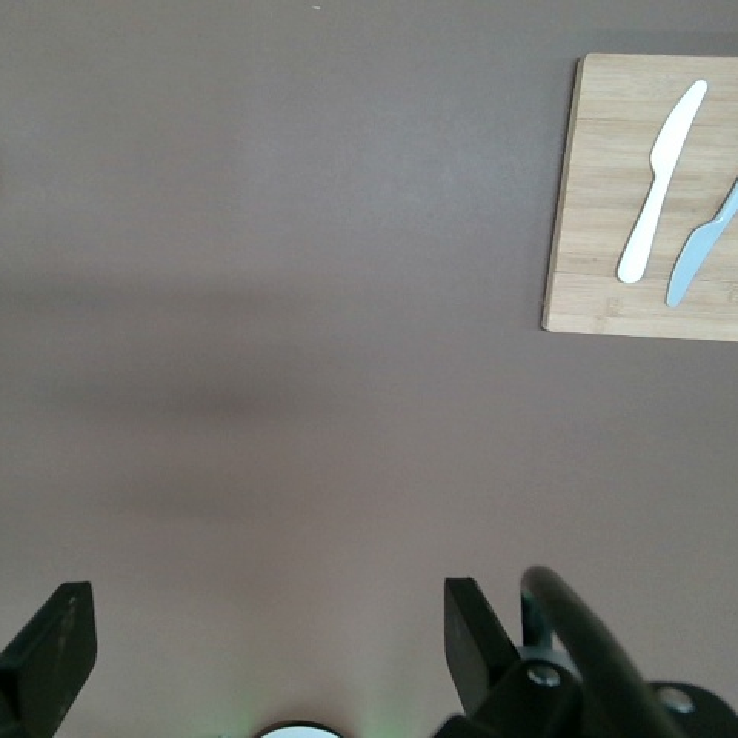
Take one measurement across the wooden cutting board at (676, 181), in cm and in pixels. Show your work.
Physical size: about 23.8 cm
Endpoints: (669, 336), (682, 58)
Size in pixels = sqrt((682 - 669)^2 + (336 - 58)^2) = 278 px
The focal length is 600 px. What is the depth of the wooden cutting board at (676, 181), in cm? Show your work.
Depth = focal length * physical size / size in pixels = 600 * 23.8 / 278 = 51.4 cm
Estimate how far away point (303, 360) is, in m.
0.584
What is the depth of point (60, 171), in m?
0.550
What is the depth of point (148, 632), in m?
0.666
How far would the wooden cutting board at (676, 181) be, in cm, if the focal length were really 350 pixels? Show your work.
Depth = focal length * physical size / size in pixels = 350 * 23.8 / 278 = 30.0 cm
